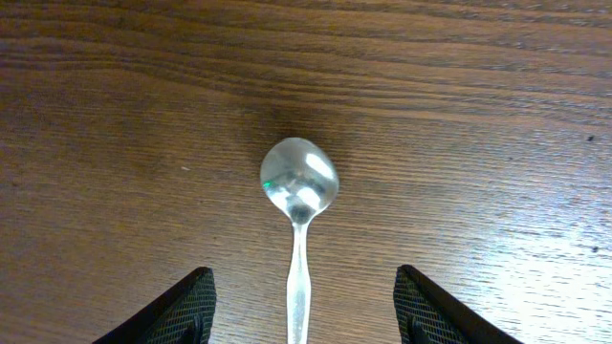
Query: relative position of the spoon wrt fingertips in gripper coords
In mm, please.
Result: Left: 1 mm, up: 22 mm, forward: 24 mm
